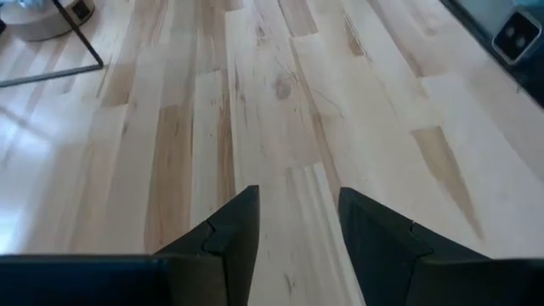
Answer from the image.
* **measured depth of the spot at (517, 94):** 28.7 centimetres
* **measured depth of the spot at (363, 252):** 8.4 centimetres
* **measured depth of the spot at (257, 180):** 26.9 centimetres
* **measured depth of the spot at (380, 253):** 7.3 centimetres
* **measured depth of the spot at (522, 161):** 24.6 centimetres
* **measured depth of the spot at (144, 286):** 3.6 centimetres
